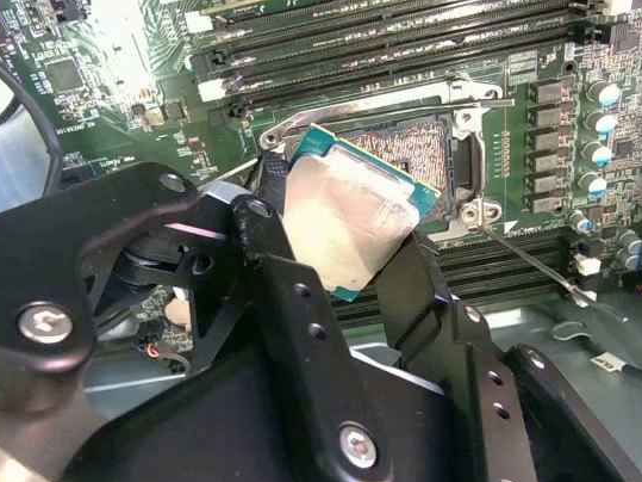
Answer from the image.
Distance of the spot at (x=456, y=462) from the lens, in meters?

It's about 0.075 m away.

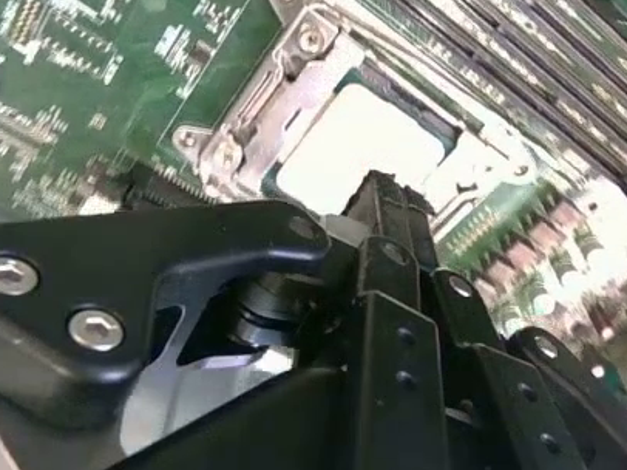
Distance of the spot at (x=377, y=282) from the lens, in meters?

It's about 0.107 m away.

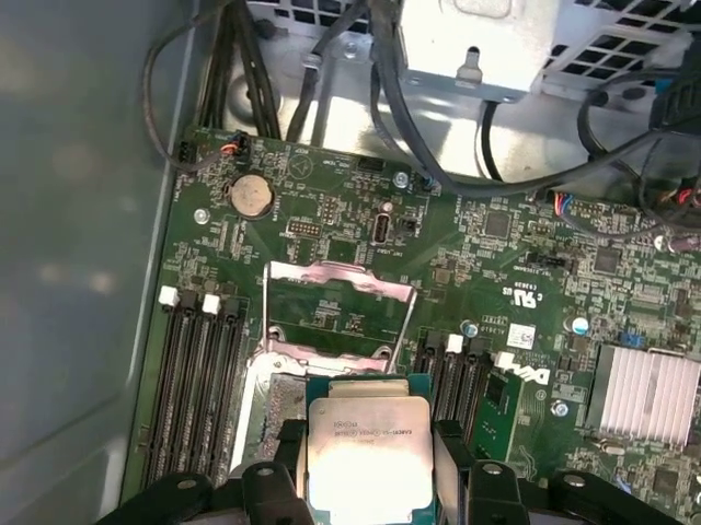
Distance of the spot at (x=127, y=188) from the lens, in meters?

It's about 0.179 m away.

